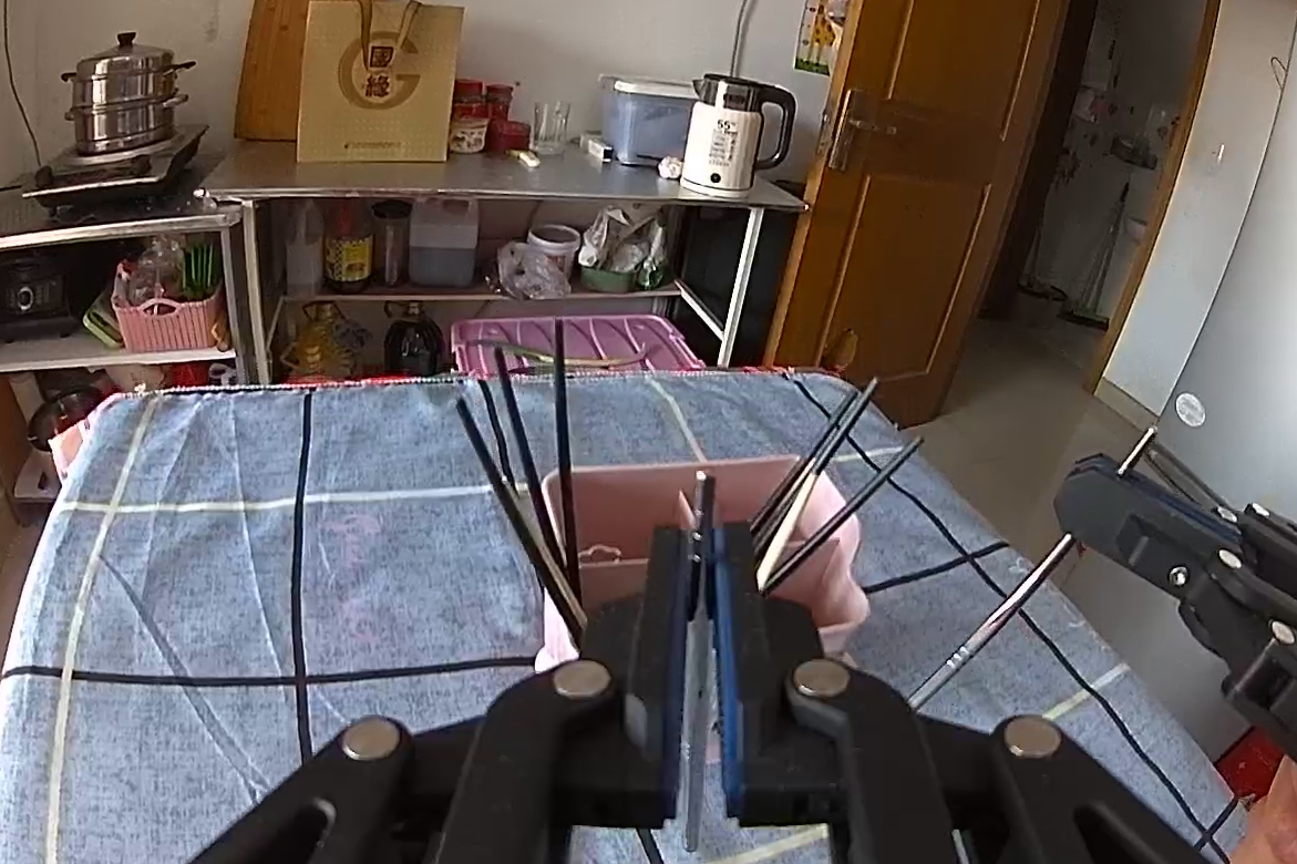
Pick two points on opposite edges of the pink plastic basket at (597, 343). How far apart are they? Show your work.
True size ≈ 54.0 cm
Edges: (452, 349), (685, 340)
Size in the image = sqrt((685 - 452)^2 + (349 - 340)^2) = 233 px
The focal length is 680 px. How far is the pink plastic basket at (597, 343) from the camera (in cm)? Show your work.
Depth = focal length * true size / size in the image = 680 * 54.0 / 233 = 157.6 cm
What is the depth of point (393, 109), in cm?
115.6
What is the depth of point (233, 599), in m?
0.34
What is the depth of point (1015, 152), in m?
1.75
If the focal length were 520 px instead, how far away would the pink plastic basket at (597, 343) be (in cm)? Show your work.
Depth = focal length * true size / size in the image = 520 * 54.0 / 233 = 120.5 cm
